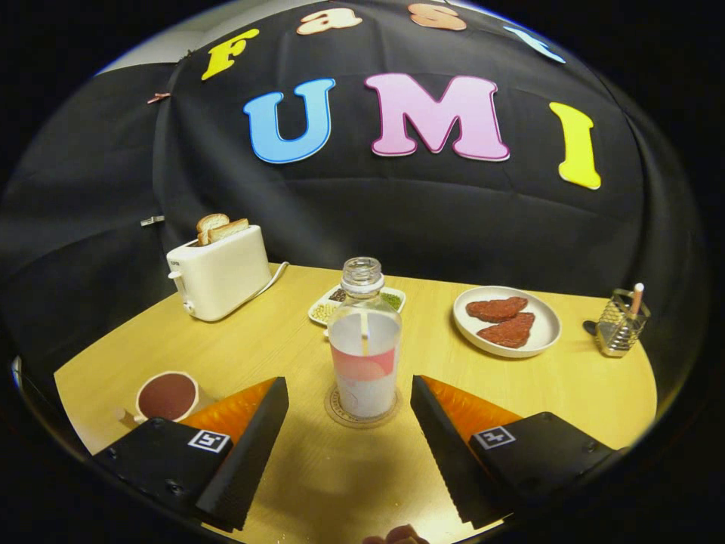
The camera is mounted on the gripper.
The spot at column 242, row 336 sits 39.6 cm from the camera.
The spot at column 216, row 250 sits 41.1 cm from the camera.
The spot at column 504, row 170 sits 50.7 cm from the camera.
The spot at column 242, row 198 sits 73.6 cm from the camera.
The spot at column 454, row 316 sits 38.4 cm from the camera.
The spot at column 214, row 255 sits 40.8 cm from the camera.
